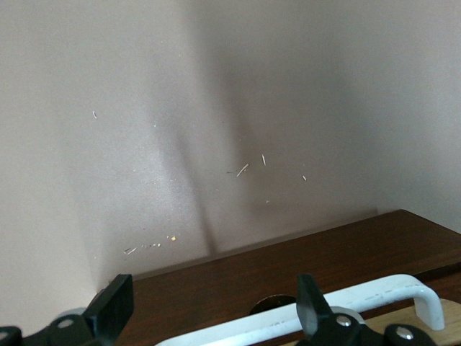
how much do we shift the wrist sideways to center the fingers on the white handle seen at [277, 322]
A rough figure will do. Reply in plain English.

Around 3 centimeters to the right.

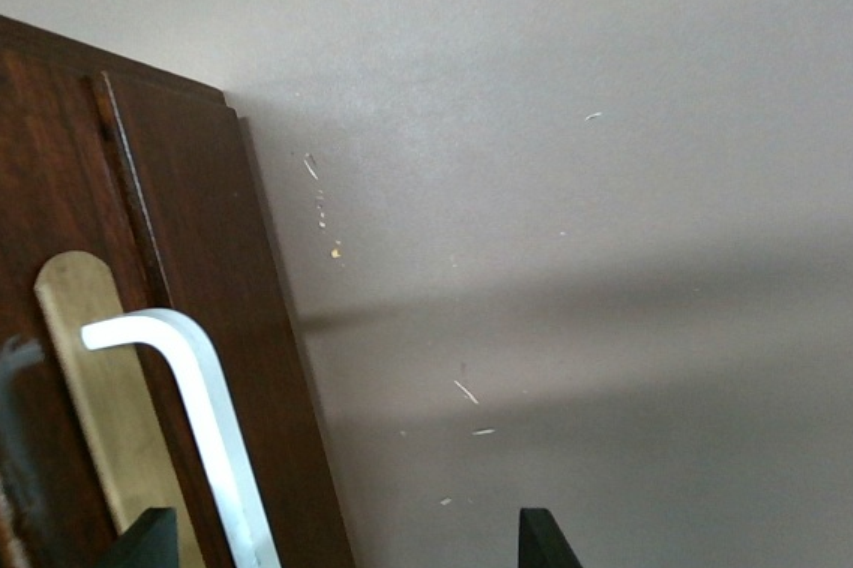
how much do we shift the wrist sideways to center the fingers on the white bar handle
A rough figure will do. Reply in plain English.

Around 5 centimeters to the left.

